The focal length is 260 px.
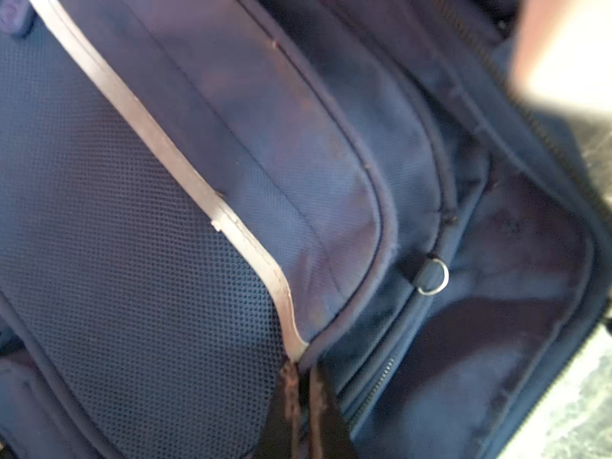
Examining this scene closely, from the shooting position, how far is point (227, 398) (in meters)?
0.107

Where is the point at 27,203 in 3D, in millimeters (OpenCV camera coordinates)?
(-128, -11, 117)

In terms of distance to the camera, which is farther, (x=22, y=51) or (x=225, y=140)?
(x=22, y=51)

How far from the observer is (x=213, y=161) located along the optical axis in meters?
0.098

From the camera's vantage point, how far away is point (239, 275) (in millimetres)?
106

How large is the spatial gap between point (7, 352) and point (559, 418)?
0.835 ft

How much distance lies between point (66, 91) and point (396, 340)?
17.4cm

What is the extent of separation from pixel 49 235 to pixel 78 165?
0.033 m

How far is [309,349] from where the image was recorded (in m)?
0.095

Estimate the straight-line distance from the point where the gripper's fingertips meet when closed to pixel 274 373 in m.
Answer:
0.016

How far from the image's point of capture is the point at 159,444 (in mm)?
111

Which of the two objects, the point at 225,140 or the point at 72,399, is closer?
the point at 225,140

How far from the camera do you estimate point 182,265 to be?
0.108 m

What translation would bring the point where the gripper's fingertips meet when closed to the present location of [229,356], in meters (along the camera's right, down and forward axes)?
(-0.031, 0.001, 0.011)

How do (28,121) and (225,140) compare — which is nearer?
(225,140)

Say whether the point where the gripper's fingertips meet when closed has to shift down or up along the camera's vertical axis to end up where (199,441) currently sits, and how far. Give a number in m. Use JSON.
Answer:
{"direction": "down", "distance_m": 0.034}

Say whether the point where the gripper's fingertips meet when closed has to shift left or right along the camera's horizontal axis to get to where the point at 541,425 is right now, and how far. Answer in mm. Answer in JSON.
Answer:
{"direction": "right", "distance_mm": 102}

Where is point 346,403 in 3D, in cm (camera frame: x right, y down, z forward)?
(1.6, 6.4, 10.3)

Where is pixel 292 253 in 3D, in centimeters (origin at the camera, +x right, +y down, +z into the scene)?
(-0.5, 0.9, 10.3)

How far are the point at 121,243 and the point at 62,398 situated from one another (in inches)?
2.82

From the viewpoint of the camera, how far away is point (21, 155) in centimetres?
11.7

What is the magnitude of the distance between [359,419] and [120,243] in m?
0.122

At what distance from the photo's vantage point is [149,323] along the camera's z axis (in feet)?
0.365

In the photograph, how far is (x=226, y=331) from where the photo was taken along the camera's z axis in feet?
0.352

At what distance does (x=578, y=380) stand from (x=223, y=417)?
0.492 feet
